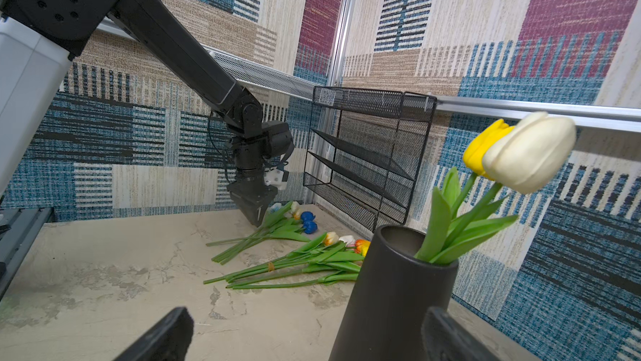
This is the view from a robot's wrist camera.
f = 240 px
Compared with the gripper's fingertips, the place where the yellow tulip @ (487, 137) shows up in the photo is higher.
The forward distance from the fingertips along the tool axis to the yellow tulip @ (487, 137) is 128 millimeters.
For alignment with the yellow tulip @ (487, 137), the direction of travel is right.
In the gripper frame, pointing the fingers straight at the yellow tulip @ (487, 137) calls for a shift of 147 millimeters to the right and 32 millimeters up.
